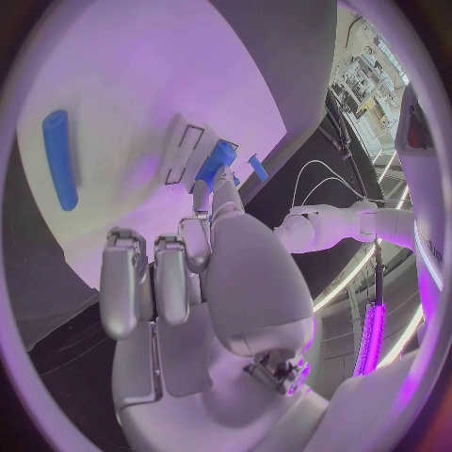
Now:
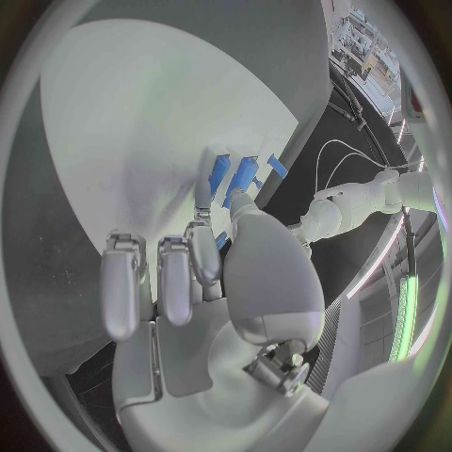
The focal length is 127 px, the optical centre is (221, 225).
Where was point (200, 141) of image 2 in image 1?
[171, 103]
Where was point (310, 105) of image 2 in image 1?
[302, 119]
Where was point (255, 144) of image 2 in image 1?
[237, 134]
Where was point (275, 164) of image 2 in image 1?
[257, 166]
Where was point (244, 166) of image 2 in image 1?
[220, 150]
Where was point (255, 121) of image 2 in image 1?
[241, 106]
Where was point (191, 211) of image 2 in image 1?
[153, 188]
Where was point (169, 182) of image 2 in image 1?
[127, 141]
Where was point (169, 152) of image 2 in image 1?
[131, 103]
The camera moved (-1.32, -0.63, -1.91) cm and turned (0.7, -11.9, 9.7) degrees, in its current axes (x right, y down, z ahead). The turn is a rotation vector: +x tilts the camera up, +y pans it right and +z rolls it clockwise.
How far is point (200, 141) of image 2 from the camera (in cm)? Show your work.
In image 1: (171, 103)
Lens distortion: too large to triangulate
Estimated depth ≈ 9.6 cm
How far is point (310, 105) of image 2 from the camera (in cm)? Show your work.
In image 1: (302, 119)
Lens distortion: too large to triangulate
Estimated depth ≈ 22.5 cm
